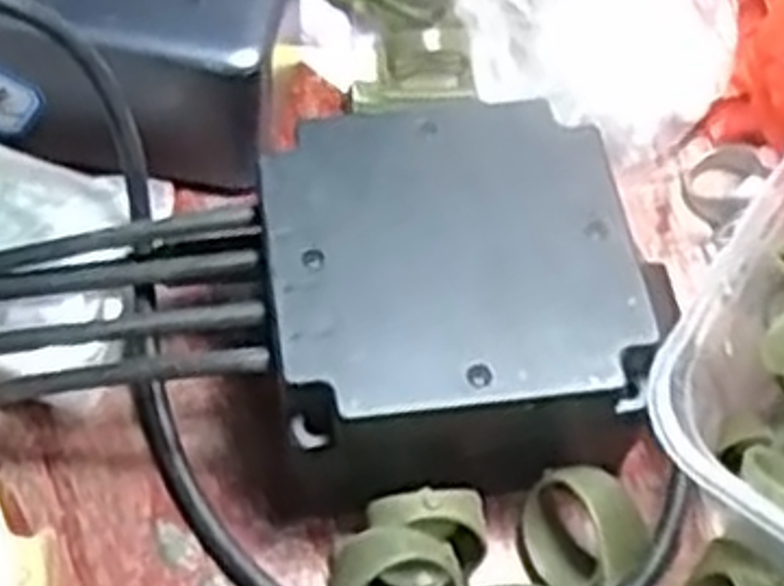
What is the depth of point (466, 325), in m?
0.288
